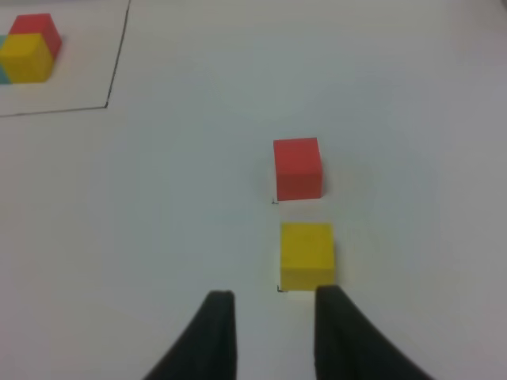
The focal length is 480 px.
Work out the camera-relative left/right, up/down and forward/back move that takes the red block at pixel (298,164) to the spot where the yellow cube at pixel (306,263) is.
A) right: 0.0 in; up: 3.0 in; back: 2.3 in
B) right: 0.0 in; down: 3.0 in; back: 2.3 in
B
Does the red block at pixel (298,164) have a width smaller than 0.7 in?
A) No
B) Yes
A
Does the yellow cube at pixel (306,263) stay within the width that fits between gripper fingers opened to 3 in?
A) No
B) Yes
B
